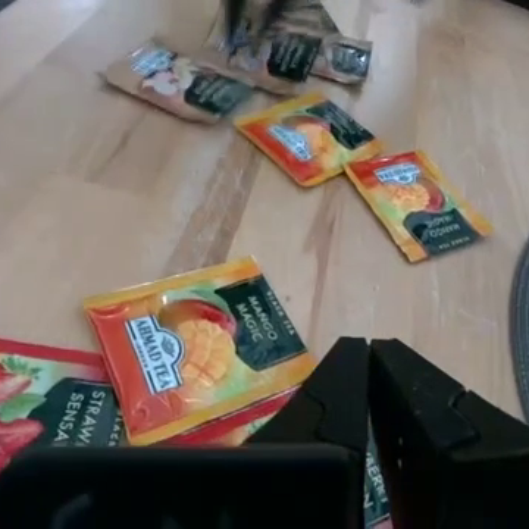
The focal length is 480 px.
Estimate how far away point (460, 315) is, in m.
0.241
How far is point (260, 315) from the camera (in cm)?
20.7
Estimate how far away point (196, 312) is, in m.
0.198
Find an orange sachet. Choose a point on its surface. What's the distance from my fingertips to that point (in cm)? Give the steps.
Where the fingertips would meet: pixel (368, 347), depth ≈ 10.9 cm
Orange sachet: pixel (202, 346), depth ≈ 18.8 cm
Forward = object depth − fingertip depth = 18.8 − 10.9 = 7.9 cm
Right of the fingertips ≈ -5.8 cm
Down from the fingertips ≈ 1.3 cm
Total distance = √(forward² + right² + down²) = √(7.9² + (-5.8)² + 1.3²) = 9.9 cm
